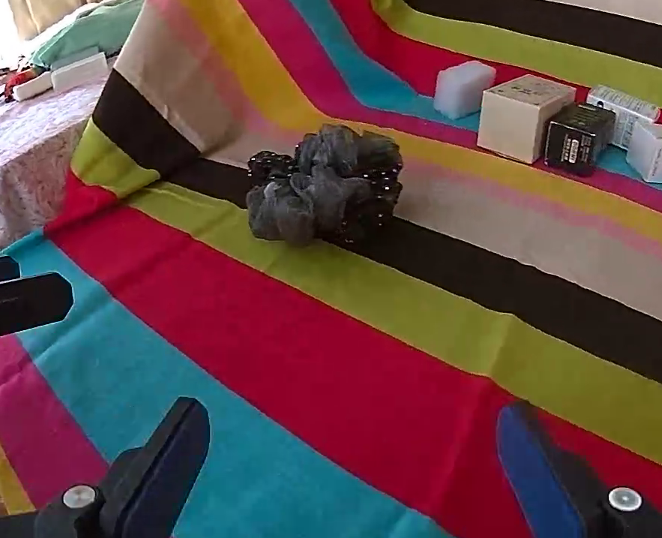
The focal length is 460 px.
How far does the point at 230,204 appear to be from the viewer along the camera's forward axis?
317 mm

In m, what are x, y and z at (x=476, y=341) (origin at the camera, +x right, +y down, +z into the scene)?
(0.066, 0.033, 0.201)

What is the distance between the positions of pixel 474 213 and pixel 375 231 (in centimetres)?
6.6

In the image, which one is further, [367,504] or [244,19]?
[244,19]

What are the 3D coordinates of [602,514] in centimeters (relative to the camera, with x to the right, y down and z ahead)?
(4.8, 4.3, 6.3)

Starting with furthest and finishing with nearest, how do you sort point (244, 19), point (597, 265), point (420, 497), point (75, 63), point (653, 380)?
point (75, 63) → point (244, 19) → point (597, 265) → point (653, 380) → point (420, 497)

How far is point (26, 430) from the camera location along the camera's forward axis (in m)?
0.179

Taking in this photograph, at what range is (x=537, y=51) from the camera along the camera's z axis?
408mm

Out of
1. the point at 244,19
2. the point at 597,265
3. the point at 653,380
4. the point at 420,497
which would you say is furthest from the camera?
the point at 244,19

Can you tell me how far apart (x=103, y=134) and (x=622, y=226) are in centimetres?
39.0

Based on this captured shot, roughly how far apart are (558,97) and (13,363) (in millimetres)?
425

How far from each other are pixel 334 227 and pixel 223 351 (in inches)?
3.45

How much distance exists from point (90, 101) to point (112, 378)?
322 mm

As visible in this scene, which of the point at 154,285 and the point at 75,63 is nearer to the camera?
the point at 154,285

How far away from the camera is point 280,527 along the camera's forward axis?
143mm

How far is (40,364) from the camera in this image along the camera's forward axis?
0.213m

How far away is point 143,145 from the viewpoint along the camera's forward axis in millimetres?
352

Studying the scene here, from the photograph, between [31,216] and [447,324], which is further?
[31,216]

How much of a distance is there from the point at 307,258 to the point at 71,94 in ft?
1.334

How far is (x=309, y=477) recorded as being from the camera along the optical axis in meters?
0.158

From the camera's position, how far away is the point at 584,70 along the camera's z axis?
38.4 cm

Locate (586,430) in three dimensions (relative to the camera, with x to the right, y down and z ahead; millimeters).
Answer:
(102, 64, 157)

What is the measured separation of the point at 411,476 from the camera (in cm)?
15.4
